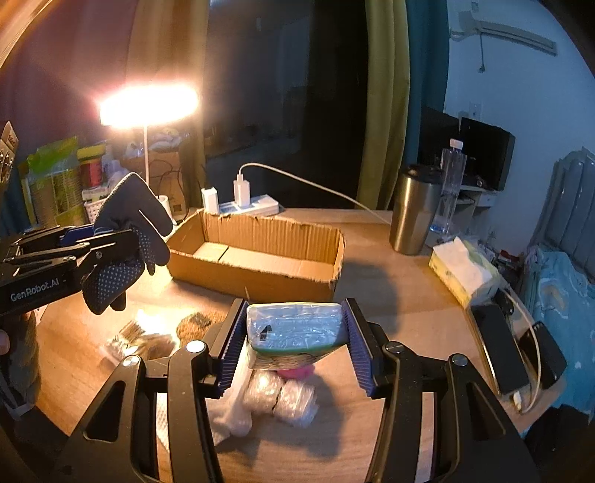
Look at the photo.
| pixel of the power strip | x=249, y=207 |
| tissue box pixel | x=461, y=271 |
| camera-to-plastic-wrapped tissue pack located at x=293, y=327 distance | 98 mm |
